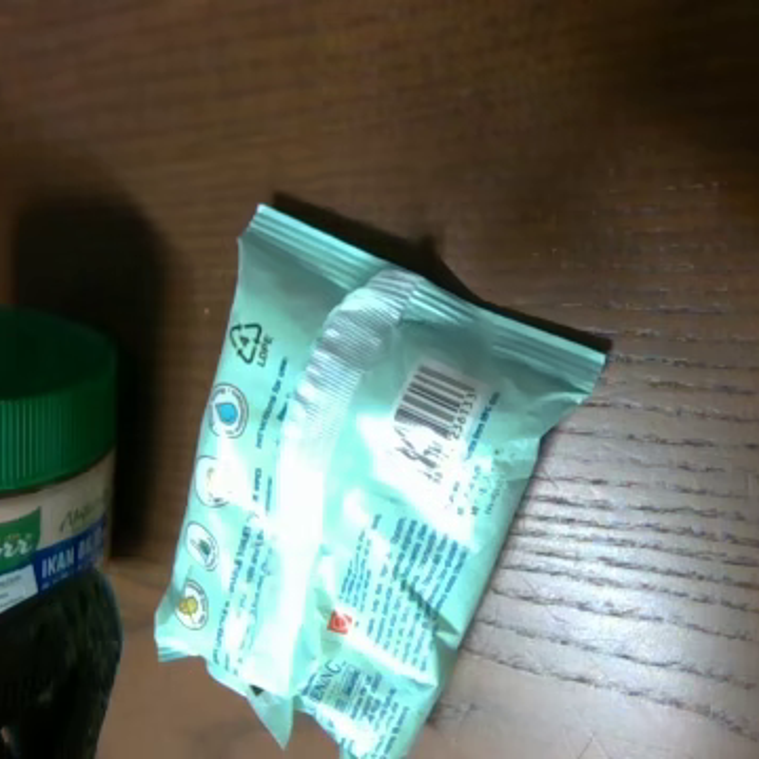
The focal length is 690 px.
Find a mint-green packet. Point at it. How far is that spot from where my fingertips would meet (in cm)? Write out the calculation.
Where the fingertips would meet: pixel (449, 627), depth ≈ 9.5 cm
Mint-green packet: pixel (403, 393), depth ≈ 14.2 cm
Forward = object depth - fingertip depth = 14.2 - 9.5 = 4.7 cm
Right of the fingertips ≈ -1.0 cm
Down from the fingertips ≈ -3.1 cm
Total distance = √(forward² + right² + down²) = √(4.7² + (-1.0)² + (-3.1)²) = 5.7 cm
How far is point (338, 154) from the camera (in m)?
0.15
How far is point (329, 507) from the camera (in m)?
0.15
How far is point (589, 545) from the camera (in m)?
0.15
